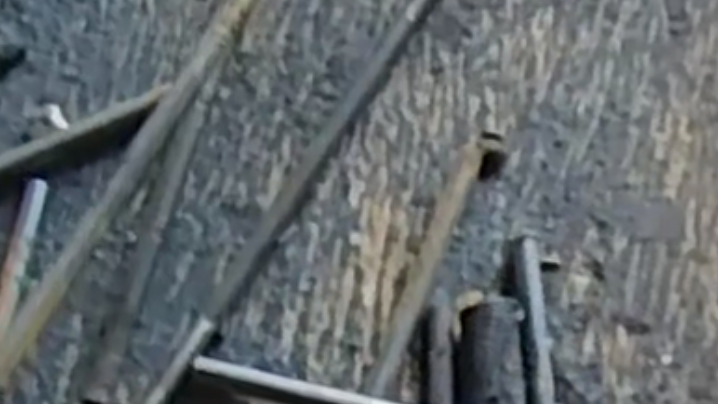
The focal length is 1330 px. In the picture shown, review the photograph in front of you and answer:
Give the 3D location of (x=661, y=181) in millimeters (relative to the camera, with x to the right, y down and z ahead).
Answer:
(138, -9, 614)

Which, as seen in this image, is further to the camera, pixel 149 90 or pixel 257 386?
pixel 149 90

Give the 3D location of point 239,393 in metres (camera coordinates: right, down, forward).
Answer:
(-0.052, 0.083, 0.579)

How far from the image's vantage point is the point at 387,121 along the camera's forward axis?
62.5 cm

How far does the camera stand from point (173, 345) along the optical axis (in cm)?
59.0

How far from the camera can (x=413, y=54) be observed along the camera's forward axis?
634mm

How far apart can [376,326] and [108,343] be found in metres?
0.12

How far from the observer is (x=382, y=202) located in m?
0.61

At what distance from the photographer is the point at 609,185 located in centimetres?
61.4

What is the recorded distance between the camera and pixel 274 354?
0.59m

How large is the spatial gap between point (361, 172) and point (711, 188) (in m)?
0.16

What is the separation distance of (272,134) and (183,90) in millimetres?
90

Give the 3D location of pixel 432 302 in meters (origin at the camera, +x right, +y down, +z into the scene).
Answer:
(0.033, 0.045, 0.597)

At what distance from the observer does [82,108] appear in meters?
0.64

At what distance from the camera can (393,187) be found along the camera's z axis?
2.017 ft

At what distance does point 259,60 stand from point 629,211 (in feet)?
0.61

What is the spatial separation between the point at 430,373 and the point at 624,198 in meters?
0.12

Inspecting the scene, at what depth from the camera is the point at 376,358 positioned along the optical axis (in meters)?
0.59

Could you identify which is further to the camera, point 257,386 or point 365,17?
point 365,17

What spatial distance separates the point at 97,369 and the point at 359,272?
4.87 inches
